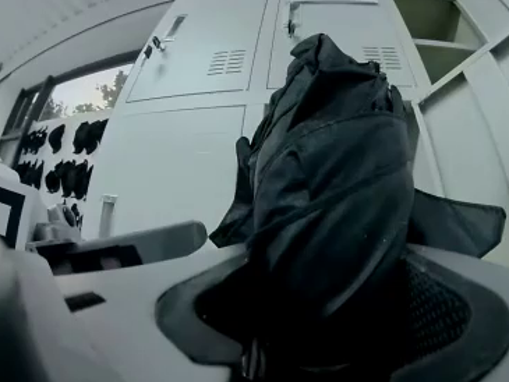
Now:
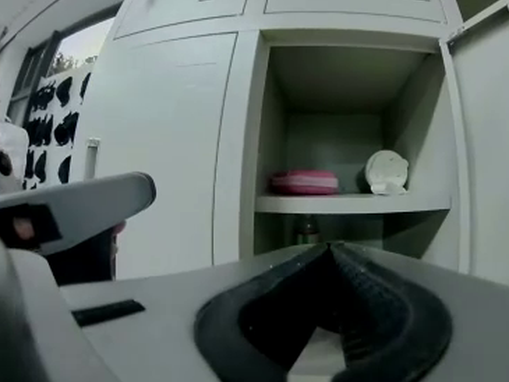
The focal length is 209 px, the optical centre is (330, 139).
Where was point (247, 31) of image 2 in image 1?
[253, 104]
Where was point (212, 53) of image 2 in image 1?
[223, 124]
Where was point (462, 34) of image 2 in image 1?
[429, 96]
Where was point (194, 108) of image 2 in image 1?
[210, 171]
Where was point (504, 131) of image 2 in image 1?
[471, 173]
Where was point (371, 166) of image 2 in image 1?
hidden
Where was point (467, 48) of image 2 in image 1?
[435, 107]
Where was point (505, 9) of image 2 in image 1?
[461, 74]
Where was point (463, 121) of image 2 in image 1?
[438, 168]
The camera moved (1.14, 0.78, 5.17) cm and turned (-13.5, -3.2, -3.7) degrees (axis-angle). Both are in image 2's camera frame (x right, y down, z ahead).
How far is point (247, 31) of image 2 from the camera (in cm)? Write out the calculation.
Same point in image 1: (253, 104)
Lens distortion: too large to triangulate
Estimated depth ≈ 25.0 cm
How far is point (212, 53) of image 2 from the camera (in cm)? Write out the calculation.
Same point in image 1: (223, 124)
Lens distortion: too large to triangulate
Estimated depth ≈ 24.3 cm
